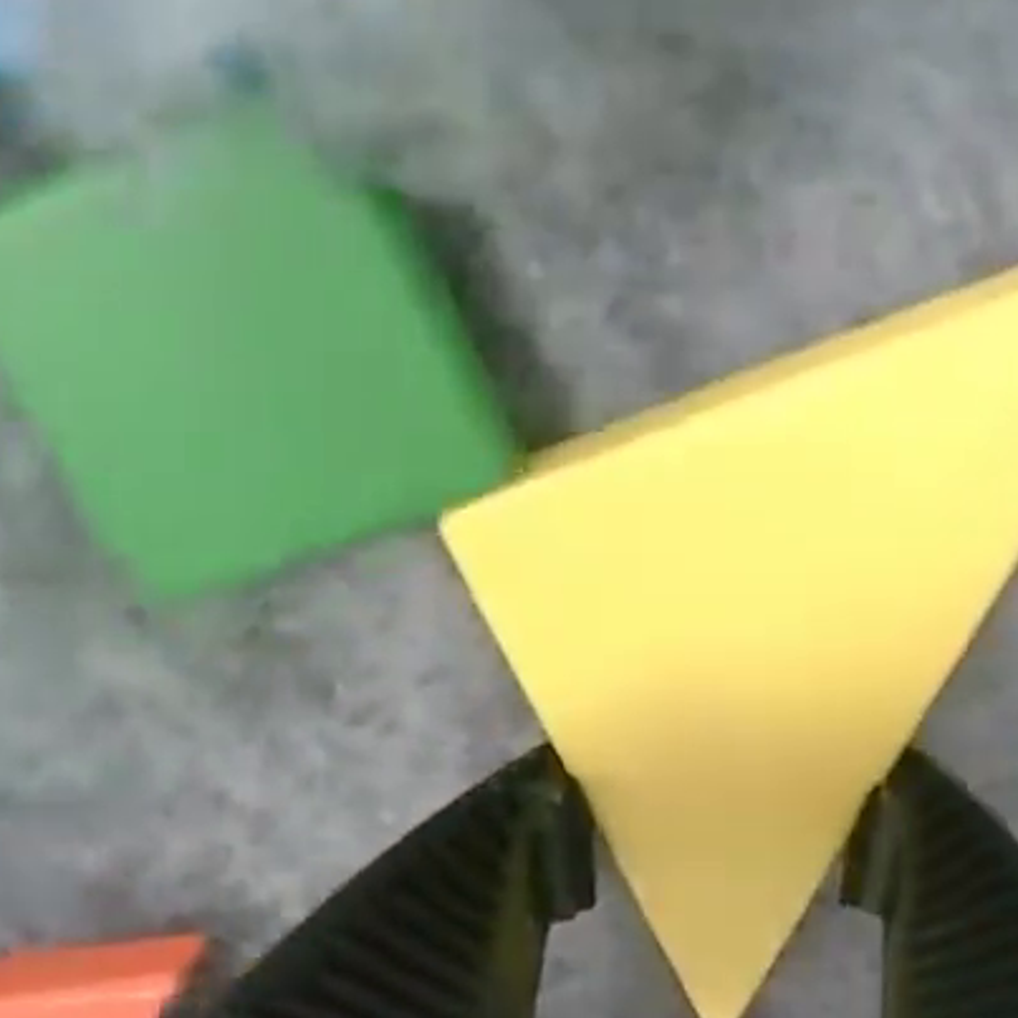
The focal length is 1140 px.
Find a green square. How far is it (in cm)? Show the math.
Position in the image: (221, 392)
Endpoints: (55, 455), (421, 245)
Span in the image = sqrt((421 - 55)^2 + (455 - 245)^2) = 422 px
Actual span ≈ 3.5 cm
Distance = focal length * actual span / span in the image = 1140 * 3.5 / 422 = 9.5 cm
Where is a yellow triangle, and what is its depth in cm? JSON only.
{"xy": [812, 531], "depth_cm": 10.3}
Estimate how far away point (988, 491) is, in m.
0.102
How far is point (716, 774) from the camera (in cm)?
11.3
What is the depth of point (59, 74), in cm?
8.5
